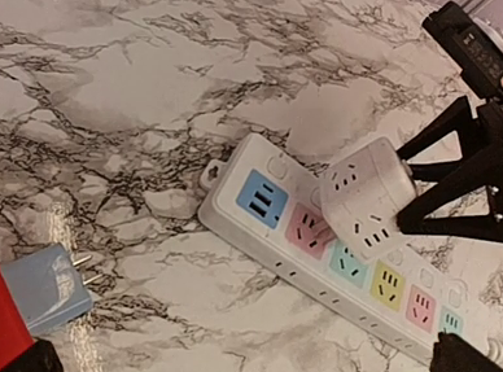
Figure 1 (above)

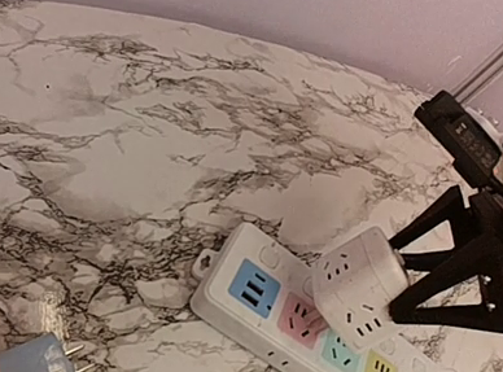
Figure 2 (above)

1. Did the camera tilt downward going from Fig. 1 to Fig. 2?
no
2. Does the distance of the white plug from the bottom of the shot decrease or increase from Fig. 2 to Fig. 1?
increase
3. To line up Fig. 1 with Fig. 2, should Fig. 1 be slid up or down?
down
